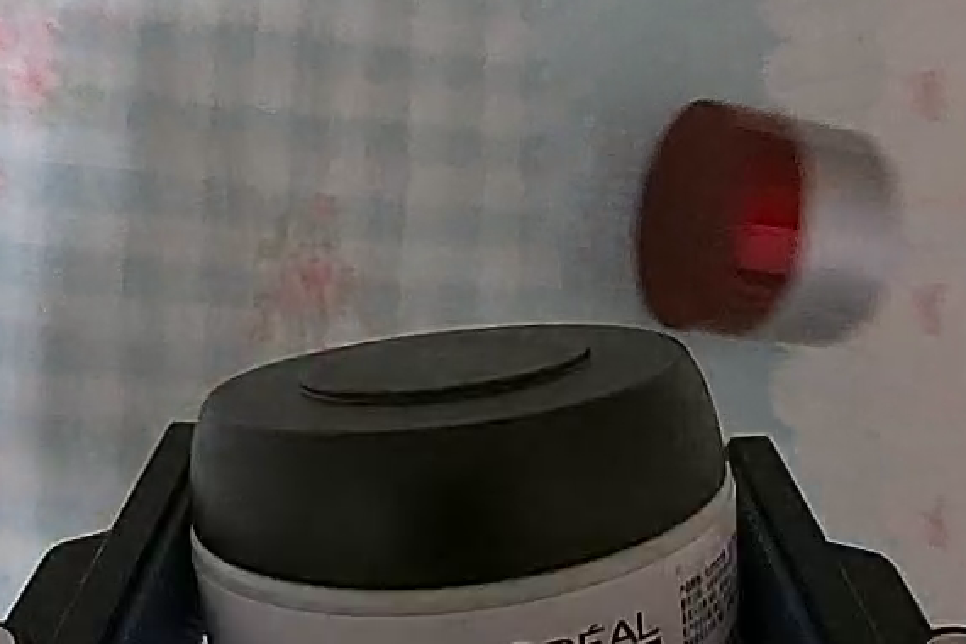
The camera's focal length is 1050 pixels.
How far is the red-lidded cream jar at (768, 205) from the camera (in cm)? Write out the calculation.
Physical span ≈ 4.6 cm
Edges: (752, 338), (780, 114)
Apparent span = sqrt((780 - 752)^2 + (338 - 114)^2) = 226 px
Depth = focal length * physical span / apparent span = 1050 * 4.6 / 226 = 21.4 cm
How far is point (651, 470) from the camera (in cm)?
8.6
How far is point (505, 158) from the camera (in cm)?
21.9
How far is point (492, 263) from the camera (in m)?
0.215
